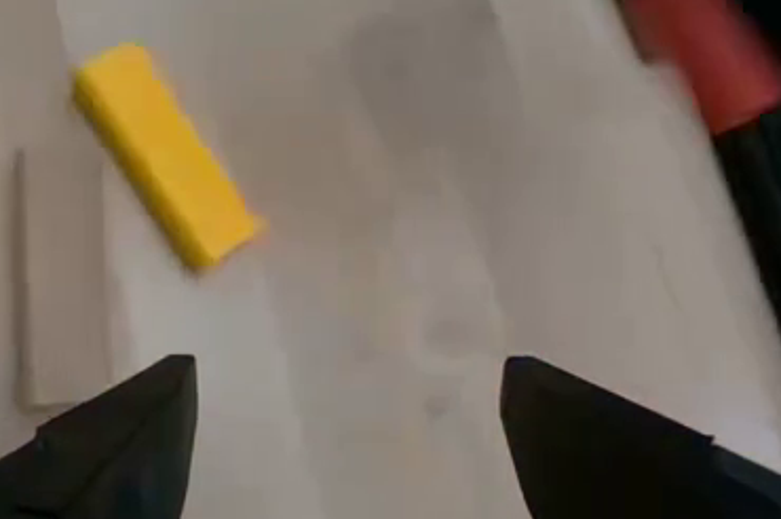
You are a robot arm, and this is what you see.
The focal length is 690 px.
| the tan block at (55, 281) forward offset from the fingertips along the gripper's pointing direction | 8.8 cm |
